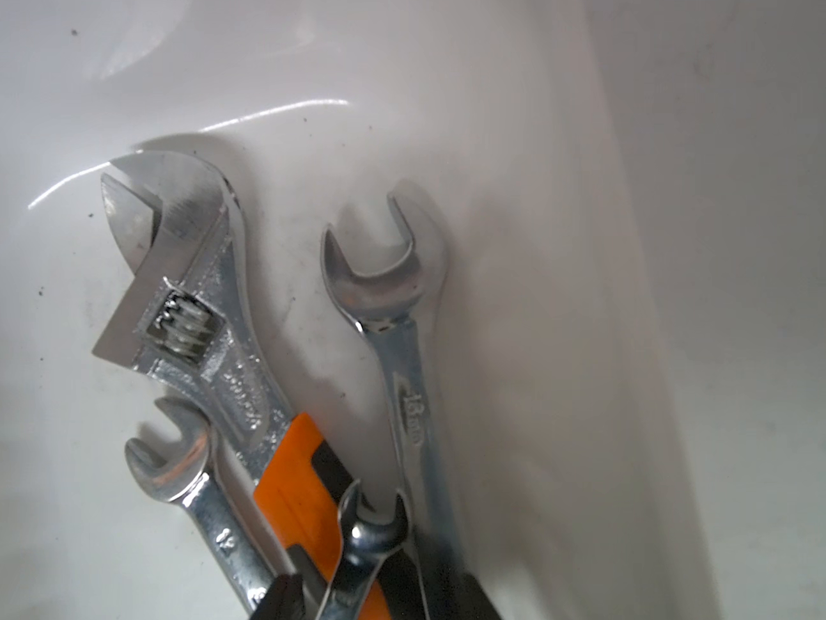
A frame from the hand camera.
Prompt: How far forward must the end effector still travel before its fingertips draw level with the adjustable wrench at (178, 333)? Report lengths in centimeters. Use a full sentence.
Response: The gripper's remaining advance to be level with the adjustable wrench at (178, 333) is 3.7 centimeters.

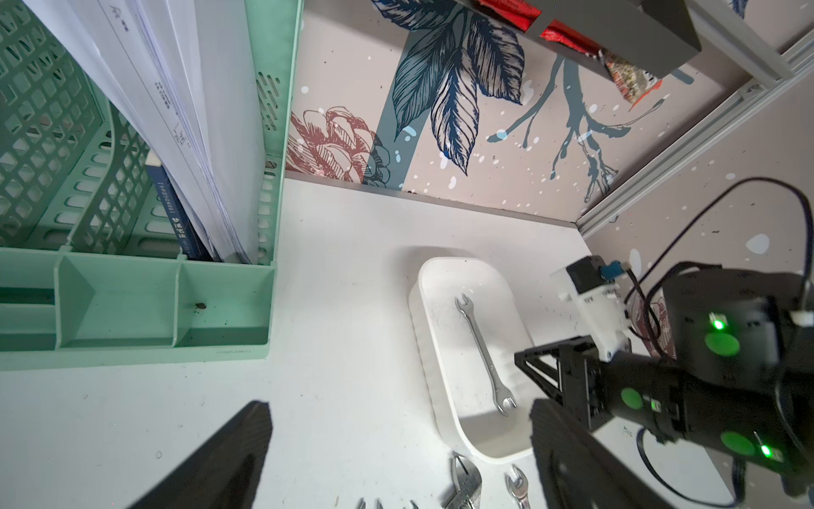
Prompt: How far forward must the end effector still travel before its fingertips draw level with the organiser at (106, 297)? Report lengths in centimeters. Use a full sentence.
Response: The gripper's remaining advance to be level with the organiser at (106, 297) is 17.0 centimeters.

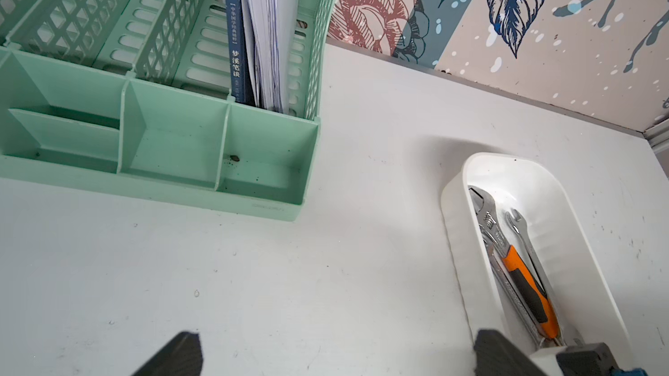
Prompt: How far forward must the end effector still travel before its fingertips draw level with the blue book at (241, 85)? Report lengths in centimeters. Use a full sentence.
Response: The gripper's remaining advance to be level with the blue book at (241, 85) is 20.8 centimeters.

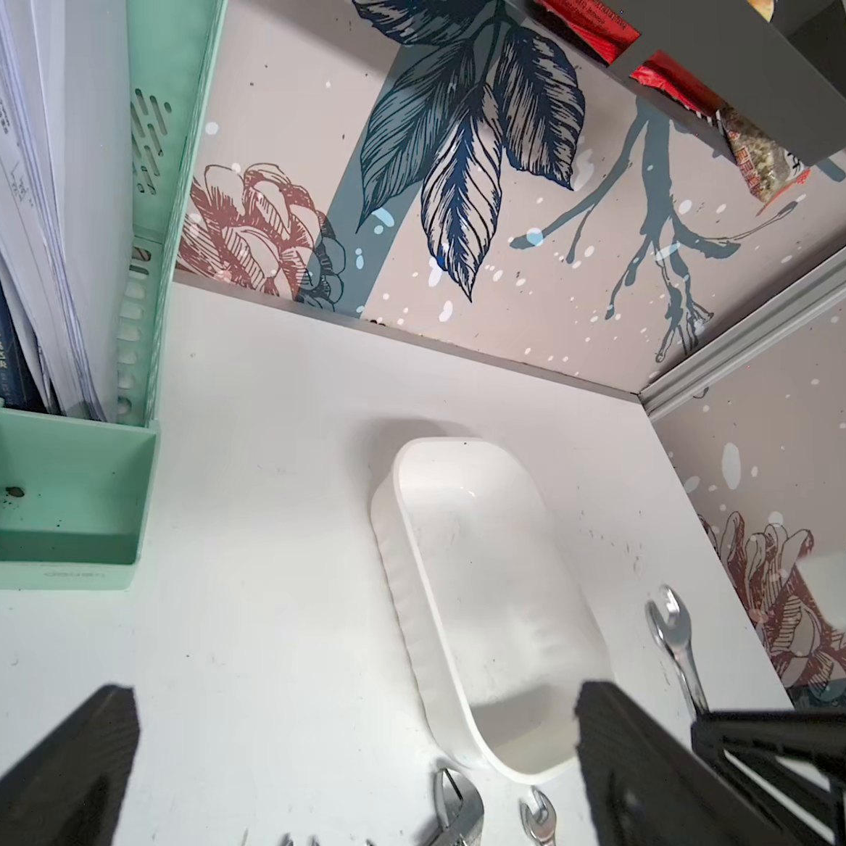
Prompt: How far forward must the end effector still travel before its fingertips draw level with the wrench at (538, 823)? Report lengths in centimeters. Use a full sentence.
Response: The gripper's remaining advance to be level with the wrench at (538, 823) is 14.1 centimeters.

